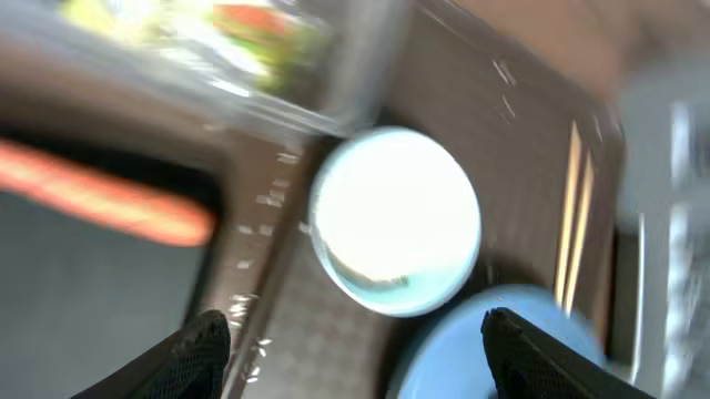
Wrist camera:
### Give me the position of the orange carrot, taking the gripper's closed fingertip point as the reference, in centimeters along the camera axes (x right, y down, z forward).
[-13.2, -3.4, 10.7]

